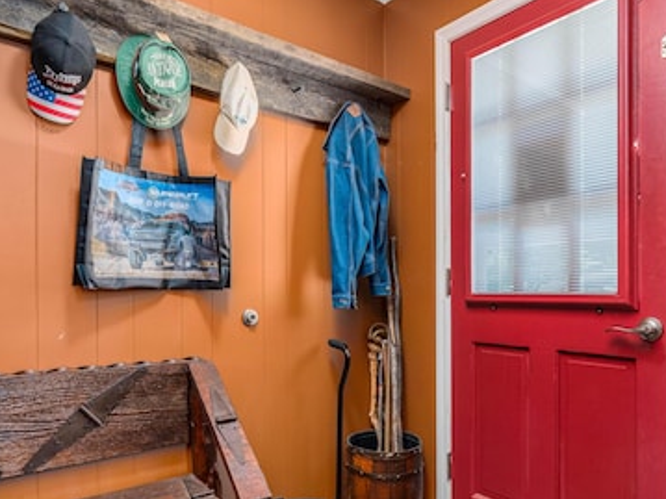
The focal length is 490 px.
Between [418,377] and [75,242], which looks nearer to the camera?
[75,242]

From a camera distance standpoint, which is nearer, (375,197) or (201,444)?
(201,444)

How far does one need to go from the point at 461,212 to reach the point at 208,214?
101 centimetres

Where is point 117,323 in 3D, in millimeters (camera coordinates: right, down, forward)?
(-720, 268, 1819)

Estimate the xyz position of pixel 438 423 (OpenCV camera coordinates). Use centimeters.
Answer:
(48, 79, 211)

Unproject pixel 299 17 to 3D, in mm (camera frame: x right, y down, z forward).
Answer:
(-119, -1012, 2368)

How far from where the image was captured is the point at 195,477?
5.93ft

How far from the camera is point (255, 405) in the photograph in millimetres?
2051

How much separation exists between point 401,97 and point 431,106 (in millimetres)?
179

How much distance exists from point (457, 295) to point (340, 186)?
0.69 meters

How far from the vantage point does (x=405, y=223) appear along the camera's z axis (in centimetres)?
238

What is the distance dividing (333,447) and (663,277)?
1571 mm

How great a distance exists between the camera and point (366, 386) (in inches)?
92.1

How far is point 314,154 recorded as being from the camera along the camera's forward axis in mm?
2294

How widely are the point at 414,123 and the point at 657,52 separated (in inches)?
43.3

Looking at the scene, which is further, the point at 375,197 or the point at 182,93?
the point at 375,197

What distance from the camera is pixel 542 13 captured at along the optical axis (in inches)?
72.3

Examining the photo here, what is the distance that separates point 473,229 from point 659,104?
80cm

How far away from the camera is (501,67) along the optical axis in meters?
1.97

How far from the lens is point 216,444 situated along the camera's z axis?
5.34 feet

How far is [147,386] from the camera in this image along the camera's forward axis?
70.1 inches
